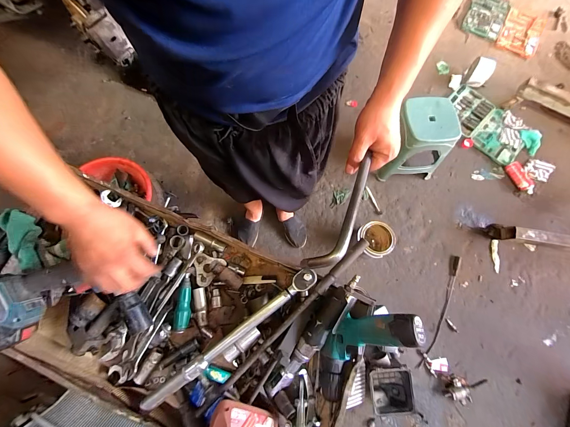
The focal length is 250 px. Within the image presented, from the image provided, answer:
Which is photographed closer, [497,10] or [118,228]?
[118,228]

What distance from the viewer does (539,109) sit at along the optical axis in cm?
152.6

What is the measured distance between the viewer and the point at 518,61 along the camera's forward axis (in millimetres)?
1782

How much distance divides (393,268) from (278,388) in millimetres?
990

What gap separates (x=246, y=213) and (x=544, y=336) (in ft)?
5.127

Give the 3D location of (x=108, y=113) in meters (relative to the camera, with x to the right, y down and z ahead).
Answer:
(-1.062, -0.603, 1.516)

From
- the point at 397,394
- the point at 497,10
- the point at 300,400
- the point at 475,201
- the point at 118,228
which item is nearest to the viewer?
the point at 118,228

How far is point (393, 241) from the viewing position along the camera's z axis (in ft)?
3.952

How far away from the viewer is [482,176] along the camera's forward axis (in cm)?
144.7

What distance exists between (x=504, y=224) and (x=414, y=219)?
452 mm

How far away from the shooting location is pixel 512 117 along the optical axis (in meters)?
1.536

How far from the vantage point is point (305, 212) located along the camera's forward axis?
4.484 ft

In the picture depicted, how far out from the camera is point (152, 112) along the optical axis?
1.533m

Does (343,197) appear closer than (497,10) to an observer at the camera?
Yes

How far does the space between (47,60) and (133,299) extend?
205.3 cm

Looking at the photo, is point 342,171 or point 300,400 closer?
point 300,400

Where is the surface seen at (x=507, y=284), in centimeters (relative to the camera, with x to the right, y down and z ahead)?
(112.3, 35.7, 127.2)

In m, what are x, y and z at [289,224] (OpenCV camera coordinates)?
(0.021, 0.054, 1.278)

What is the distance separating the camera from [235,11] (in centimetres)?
23.3

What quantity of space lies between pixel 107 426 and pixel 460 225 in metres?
1.641

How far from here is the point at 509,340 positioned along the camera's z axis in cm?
120.1

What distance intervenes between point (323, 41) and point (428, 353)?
136.3 centimetres

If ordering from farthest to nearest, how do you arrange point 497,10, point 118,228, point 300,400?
1. point 497,10
2. point 300,400
3. point 118,228
